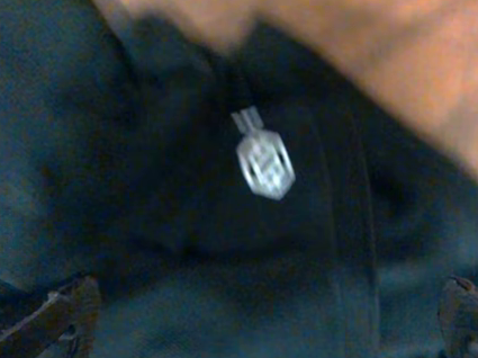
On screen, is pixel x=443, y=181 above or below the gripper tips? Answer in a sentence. In the image, pixel x=443, y=181 is above the gripper tips.
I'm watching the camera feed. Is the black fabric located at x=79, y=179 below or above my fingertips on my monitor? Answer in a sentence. In the picture, the black fabric located at x=79, y=179 is above the fingertips.
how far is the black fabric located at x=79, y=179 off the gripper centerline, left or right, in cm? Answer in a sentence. Measured sideways from the fingers, the position of the black fabric located at x=79, y=179 is 7.1 centimetres left.
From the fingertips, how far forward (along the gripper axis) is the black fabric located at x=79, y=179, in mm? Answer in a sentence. In the pointing direction, the distance still to close between the jaws and the black fabric located at x=79, y=179 is 49 millimetres.
